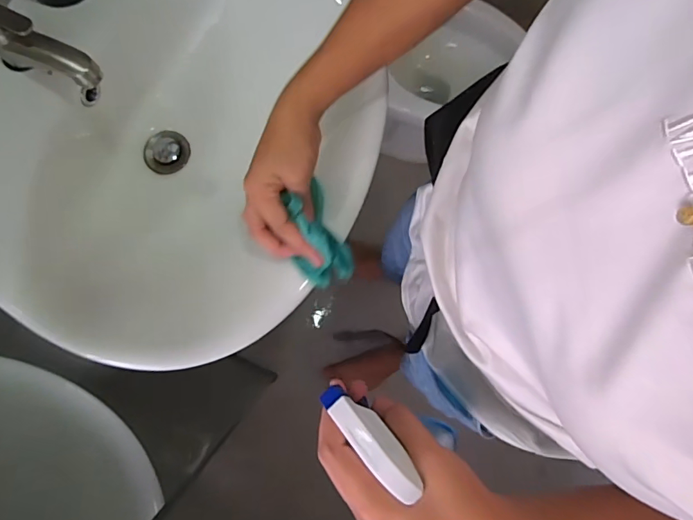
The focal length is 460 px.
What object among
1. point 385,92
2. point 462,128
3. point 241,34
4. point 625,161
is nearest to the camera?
point 625,161

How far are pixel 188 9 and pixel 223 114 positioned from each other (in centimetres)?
13.4

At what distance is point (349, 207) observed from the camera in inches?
18.54

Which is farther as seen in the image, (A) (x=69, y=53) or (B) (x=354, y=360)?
(B) (x=354, y=360)

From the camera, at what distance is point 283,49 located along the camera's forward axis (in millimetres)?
569

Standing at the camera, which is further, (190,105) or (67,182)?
(190,105)

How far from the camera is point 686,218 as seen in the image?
176 mm

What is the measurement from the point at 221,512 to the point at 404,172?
1273 millimetres

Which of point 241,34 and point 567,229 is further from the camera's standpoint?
point 241,34

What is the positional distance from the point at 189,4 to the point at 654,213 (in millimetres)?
531

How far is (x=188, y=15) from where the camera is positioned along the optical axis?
1.703 ft

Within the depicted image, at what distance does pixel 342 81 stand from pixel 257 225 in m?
0.150

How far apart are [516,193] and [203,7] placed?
468mm

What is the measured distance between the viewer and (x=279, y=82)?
0.591 meters

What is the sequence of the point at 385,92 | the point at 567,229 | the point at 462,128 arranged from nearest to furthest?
the point at 567,229 → the point at 462,128 → the point at 385,92

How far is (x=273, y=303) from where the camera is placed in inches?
17.58

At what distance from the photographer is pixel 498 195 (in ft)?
0.821

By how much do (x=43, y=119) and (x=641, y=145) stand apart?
581 millimetres

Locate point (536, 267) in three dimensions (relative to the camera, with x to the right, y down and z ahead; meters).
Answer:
(0.093, 0.002, 0.233)

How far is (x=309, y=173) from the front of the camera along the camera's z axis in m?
0.415

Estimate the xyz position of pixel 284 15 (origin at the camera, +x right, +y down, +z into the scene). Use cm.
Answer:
(-7.7, -30.4, 54.1)

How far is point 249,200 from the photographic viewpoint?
1.361ft

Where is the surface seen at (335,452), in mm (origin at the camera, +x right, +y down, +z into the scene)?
(-9, 134, 336)
